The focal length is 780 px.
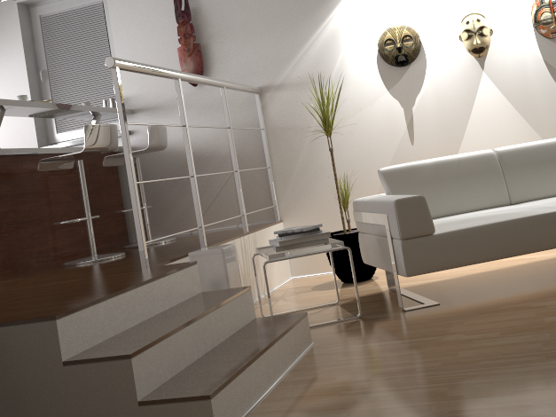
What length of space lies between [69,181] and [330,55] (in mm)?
2132

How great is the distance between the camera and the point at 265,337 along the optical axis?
10.5 feet

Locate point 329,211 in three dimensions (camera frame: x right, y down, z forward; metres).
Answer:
(0.39, 0.02, 5.92)

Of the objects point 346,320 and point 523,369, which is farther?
point 346,320

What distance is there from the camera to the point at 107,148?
16.4ft

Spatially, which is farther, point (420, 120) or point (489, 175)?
point (420, 120)

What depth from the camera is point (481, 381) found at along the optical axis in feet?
8.65

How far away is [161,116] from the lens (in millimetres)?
6245

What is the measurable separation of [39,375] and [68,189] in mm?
3098

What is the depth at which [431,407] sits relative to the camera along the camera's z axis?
8.10 ft

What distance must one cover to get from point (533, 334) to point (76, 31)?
482 cm

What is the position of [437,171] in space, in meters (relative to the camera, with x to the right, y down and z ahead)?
(0.94, -0.22, 4.57)

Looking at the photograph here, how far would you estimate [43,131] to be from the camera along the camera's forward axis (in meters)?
6.70

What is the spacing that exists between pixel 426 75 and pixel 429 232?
6.79 ft

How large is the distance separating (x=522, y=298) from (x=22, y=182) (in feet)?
10.4

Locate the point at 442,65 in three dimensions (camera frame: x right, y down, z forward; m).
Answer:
(1.20, -1.05, 5.58)

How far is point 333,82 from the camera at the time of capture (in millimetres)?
5817

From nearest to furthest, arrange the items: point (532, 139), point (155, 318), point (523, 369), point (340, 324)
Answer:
point (523, 369) < point (155, 318) < point (340, 324) < point (532, 139)

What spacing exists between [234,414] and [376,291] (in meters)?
2.27

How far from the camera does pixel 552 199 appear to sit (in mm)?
4433

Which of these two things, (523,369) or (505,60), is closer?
(523,369)

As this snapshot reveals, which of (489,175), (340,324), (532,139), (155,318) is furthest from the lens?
(532,139)

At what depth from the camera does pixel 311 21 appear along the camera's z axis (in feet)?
19.1
